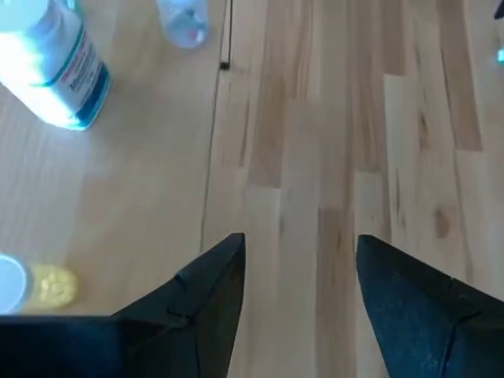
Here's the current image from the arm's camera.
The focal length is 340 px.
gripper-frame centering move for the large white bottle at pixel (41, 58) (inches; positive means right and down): (-5.1, -2.4)
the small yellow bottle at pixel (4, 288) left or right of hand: left
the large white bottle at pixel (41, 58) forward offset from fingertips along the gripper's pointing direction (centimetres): 8.6
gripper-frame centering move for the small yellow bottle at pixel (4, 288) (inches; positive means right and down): (-5.0, 1.3)
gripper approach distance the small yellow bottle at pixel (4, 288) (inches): 1.0
